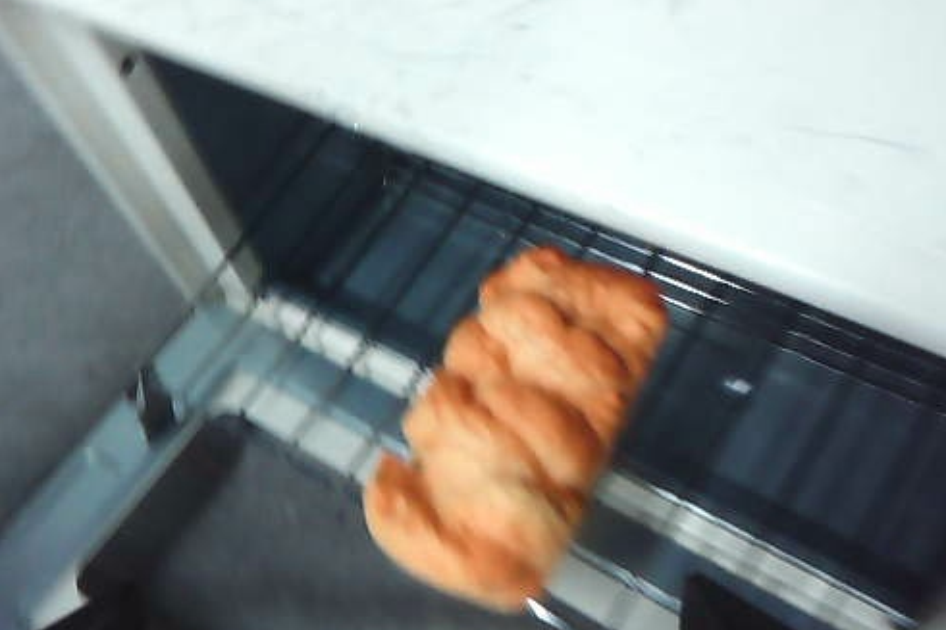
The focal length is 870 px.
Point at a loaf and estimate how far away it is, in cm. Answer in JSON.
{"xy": [517, 422], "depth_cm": 22.3}
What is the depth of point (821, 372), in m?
0.324
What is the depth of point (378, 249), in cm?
37.2
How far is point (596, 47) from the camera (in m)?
0.161
